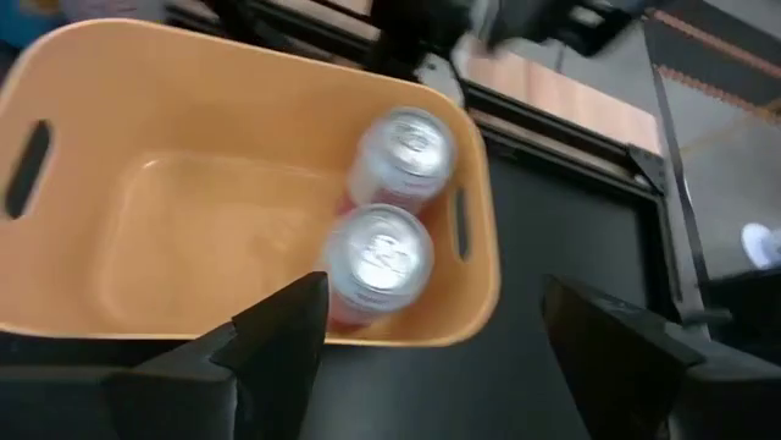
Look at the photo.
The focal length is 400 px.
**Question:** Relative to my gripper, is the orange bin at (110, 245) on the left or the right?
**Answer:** left

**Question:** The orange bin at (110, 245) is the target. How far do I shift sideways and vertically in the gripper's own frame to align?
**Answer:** left 222 mm / down 61 mm

